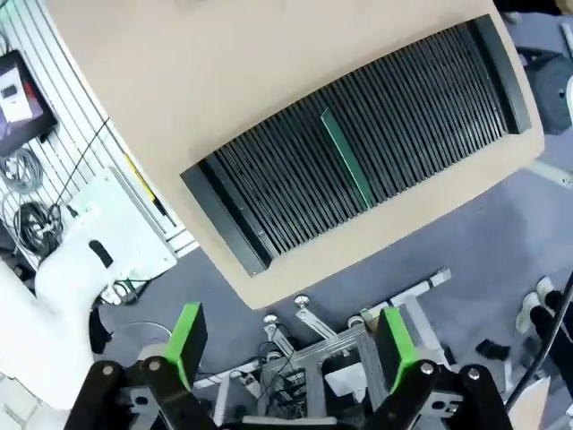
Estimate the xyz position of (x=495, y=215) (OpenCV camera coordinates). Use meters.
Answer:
(1.064, -0.041, 1.437)

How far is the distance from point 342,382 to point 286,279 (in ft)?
4.053

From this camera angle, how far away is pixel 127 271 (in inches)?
22.40

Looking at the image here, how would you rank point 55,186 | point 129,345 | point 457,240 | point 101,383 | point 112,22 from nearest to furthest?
point 101,383 → point 112,22 → point 55,186 → point 457,240 → point 129,345

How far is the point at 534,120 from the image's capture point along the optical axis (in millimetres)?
405

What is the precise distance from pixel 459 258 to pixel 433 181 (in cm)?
130.8

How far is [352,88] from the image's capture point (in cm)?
38.4

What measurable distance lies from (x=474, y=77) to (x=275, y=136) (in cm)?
29.8

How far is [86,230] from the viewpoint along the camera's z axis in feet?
1.655

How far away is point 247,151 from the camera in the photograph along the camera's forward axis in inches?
16.26

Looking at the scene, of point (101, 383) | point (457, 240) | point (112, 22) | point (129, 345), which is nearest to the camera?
point (101, 383)

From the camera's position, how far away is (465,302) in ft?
5.463

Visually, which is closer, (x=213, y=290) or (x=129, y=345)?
(x=213, y=290)

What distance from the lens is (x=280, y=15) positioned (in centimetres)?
36.1

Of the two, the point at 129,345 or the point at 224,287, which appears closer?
the point at 224,287

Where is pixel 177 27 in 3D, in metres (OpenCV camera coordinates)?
(-0.152, -0.266, 0.364)

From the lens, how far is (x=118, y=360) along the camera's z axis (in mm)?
1872

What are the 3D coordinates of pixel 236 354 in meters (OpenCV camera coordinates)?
(-0.313, 0.775, 1.791)

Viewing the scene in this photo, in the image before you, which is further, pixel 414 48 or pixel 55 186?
pixel 55 186

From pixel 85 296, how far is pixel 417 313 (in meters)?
1.470

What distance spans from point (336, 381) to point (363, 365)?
0.566 ft

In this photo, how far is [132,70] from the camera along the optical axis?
38.4 centimetres

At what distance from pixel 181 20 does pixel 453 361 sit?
2330mm
